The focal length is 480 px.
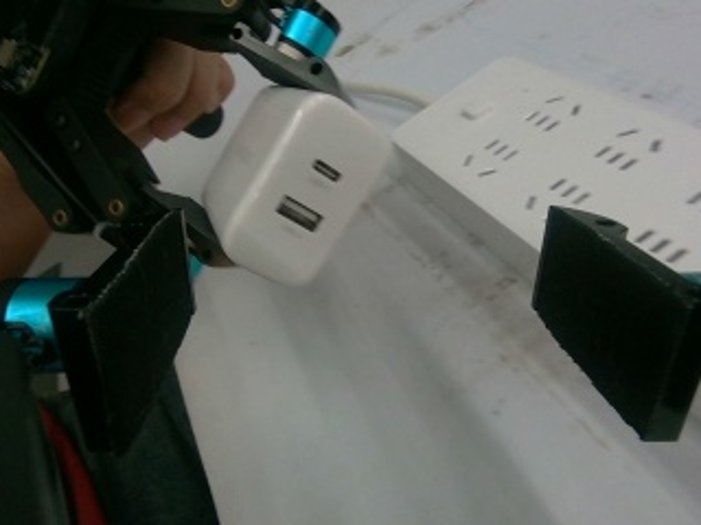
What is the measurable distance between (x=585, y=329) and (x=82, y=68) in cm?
17.1

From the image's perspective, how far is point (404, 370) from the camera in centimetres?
21.3

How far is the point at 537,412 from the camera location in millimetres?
184

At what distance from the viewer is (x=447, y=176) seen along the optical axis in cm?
23.6

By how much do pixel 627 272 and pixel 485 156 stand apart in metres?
0.159

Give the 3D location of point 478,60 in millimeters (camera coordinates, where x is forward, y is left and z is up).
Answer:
(335, -89, 141)

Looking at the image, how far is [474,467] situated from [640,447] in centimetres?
5.6

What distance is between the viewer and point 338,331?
239 mm

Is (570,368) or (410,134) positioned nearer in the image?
(570,368)

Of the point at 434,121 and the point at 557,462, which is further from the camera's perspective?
the point at 434,121

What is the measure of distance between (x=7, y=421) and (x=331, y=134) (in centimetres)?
10.2

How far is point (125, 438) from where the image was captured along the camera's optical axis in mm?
78

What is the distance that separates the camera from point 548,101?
242 mm

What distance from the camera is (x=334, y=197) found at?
138 mm

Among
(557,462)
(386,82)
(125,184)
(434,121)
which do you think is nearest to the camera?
(125,184)

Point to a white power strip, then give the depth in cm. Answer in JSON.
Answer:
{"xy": [627, 165], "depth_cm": 20.2}

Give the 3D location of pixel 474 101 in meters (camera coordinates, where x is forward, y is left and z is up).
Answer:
(0.262, -0.067, 0.088)

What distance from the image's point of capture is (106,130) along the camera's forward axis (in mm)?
160
